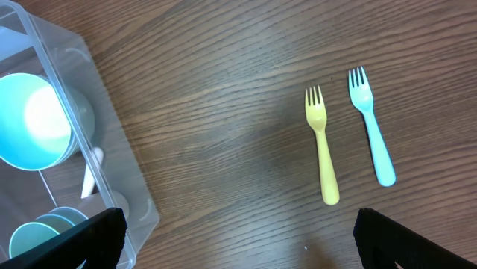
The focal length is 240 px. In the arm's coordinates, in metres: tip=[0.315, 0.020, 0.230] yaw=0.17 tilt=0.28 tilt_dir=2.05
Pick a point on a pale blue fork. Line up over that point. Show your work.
Pale blue fork: pixel (360, 89)
Going straight down, the gripper lands at: (252, 131)
Gap right in the image ≈ 0.132 m
Gap up in the image ≈ 0.059 m
Image right, in the arm's axes = (cos(yaw), sin(yaw)) = (cos(0.17), sin(0.17)) = (0.986, 0.169)
Image up, in the arm's axes = (-sin(yaw), cos(yaw)) = (-0.169, 0.986)
Move = gap right × image right + gap up × image up = 0.132 × (0.986, 0.169) + 0.059 × (-0.169, 0.986) = (0.120, 0.080) m
Target = tip + move = (0.315, 0.020) + (0.120, 0.080) = (0.435, 0.100) m
Length of the move = √(0.120² + 0.080²) = 0.144 m
Already lined up (within 0.02 m)? 0.144 ≥ 0.02, so no
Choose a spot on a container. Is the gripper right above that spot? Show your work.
Container: pixel (43, 51)
Going straight down, the gripper lands at: (252, 131)
Gap right in the image ≈ -0.212 m
Gap up in the image ≈ 0.092 m
Image right, in the arm's axes = (cos(yaw), sin(yaw)) = (cos(0.17), sin(0.17)) = (0.986, 0.169)
Image up, in the arm's axes = (-sin(yaw), cos(yaw)) = (-0.169, 0.986)
Move = gap right × image right + gap up × image up = -0.212 × (0.986, 0.169) + 0.092 × (-0.169, 0.986) = (-0.225, 0.055) m
Target = tip + move = (0.315, 0.020) + (-0.225, 0.055) = (0.090, 0.075) m
Length of the move = √((-0.225)² + 0.055²) = 0.232 m
Lined up (within 0.02 m)? 0.232 ≥ 0.02, so no
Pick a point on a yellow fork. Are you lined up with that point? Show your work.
Yellow fork: pixel (315, 110)
Going straight down, the gripper lands at: (252, 131)
Gap right in the image ≈ 0.079 m
Gap up in the image ≈ 0.031 m
Image right, in the arm's axes = (cos(yaw), sin(yaw)) = (cos(0.17), sin(0.17)) = (0.986, 0.169)
Image up, in the arm's axes = (-sin(yaw), cos(yaw)) = (-0.169, 0.986)
Move = gap right × image right + gap up × image up = 0.079 × (0.986, 0.169) + 0.031 × (-0.169, 0.986) = (0.073, 0.044) m
Target = tip + move = (0.315, 0.020) + (0.073, 0.044) = (0.388, 0.064) m
Length of the move = √(0.073² + 0.044²) = 0.085 m
Lined up (within 0.02 m)? 0.085 ≥ 0.02, so no
